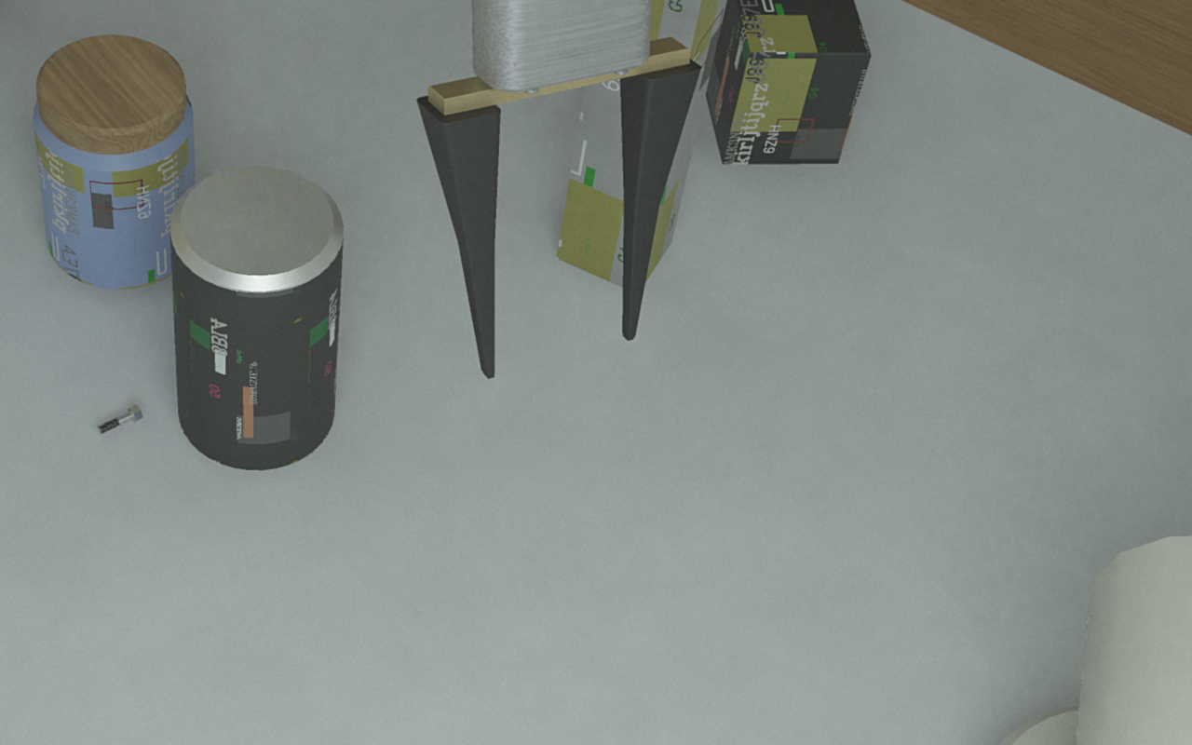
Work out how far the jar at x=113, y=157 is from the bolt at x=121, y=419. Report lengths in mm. 110 mm
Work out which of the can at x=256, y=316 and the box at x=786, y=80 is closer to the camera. the can
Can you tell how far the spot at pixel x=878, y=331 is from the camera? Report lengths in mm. 965 mm
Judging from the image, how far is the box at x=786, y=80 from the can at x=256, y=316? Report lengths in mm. 315 mm
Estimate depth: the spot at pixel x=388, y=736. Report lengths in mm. 798 mm
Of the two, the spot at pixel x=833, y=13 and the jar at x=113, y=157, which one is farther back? the spot at pixel x=833, y=13
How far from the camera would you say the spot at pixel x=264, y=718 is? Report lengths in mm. 796 mm
